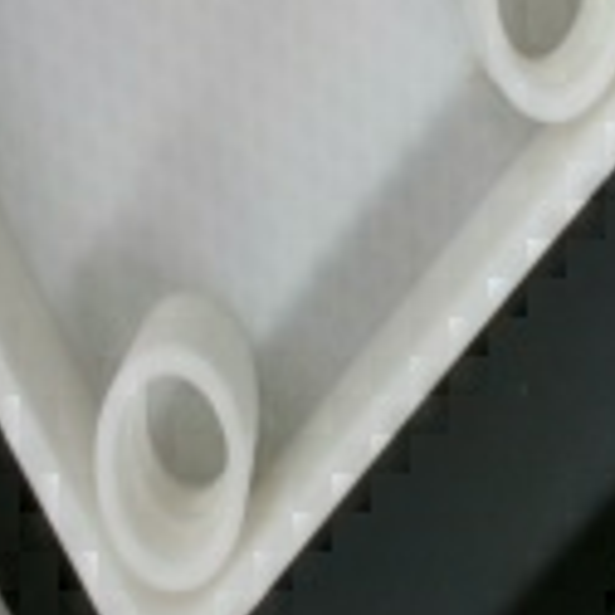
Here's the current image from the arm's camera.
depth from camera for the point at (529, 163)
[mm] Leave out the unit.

179

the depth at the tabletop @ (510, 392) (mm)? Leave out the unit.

196

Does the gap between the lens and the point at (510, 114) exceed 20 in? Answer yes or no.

no

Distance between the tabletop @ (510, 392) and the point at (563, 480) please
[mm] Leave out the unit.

21

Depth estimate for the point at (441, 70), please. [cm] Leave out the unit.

18.3

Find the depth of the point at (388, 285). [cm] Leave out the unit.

19.1

